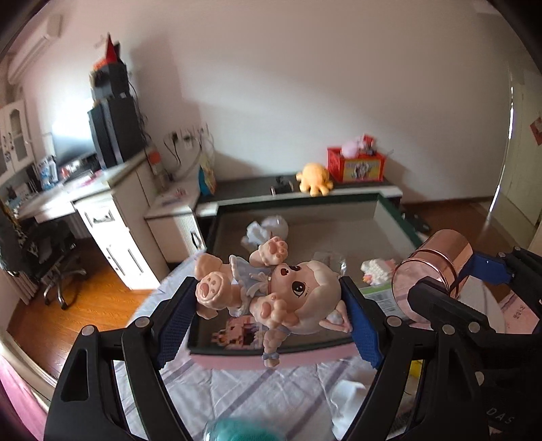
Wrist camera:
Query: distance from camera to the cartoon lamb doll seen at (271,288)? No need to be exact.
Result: Close to 0.09 m.
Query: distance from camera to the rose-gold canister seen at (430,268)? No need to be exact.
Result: Close to 0.08 m.
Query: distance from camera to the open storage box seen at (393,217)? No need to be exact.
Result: Close to 0.28 m.
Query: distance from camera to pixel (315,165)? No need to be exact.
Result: Close to 1.05 m.
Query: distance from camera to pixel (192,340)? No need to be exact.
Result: Close to 0.15 m.
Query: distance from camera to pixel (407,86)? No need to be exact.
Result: Close to 0.97 m.
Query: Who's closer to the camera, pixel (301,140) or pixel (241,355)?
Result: I'd say pixel (241,355).
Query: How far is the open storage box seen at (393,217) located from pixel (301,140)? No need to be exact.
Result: Best guess: 1.04 m.
